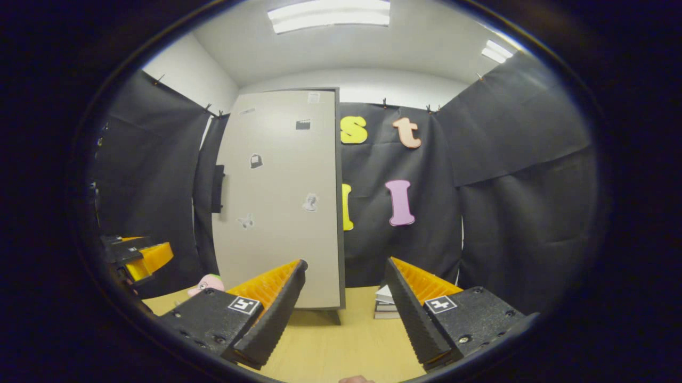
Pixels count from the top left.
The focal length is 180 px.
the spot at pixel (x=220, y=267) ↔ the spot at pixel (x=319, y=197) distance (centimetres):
41.7
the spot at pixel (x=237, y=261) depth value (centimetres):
40.6
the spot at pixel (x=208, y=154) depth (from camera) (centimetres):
92.0
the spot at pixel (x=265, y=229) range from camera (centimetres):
42.8
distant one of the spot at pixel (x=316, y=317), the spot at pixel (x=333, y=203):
spot at pixel (x=316, y=317)
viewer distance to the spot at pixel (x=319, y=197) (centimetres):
44.9
